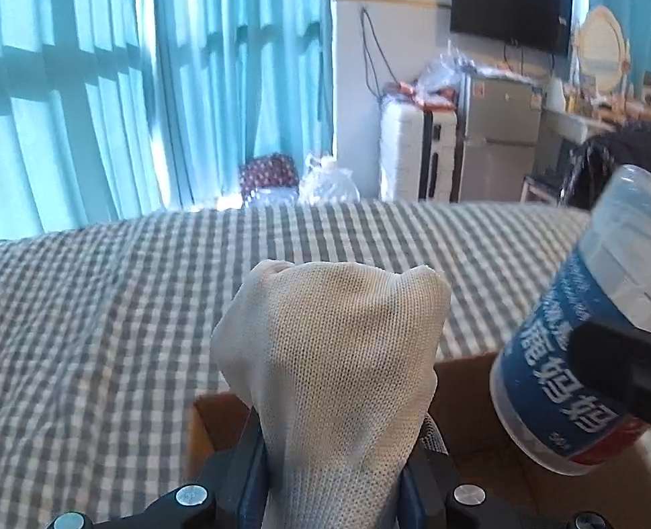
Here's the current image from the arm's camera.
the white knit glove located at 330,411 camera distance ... 89 mm
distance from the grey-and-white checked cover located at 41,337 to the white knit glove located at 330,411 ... 403 mm
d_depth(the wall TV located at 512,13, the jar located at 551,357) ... 1587 mm
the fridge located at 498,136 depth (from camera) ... 1731 mm
